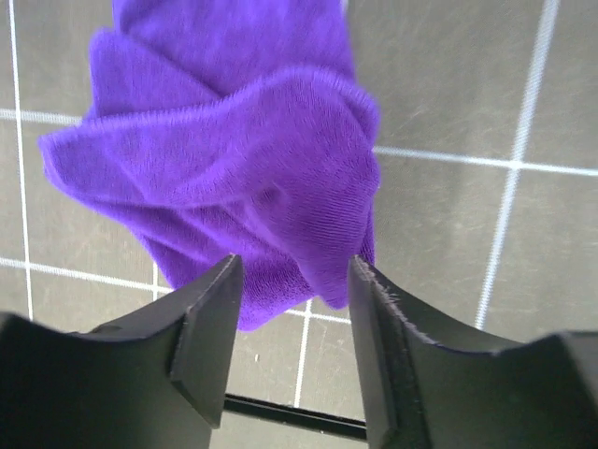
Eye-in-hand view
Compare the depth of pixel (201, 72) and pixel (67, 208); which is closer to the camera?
It looks like pixel (201, 72) is nearer.
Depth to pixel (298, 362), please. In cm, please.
Its depth is about 24.7 cm.
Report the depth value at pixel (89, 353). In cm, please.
It's roughly 4.5 cm from the lens.
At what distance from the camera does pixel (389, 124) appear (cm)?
20.6 cm.
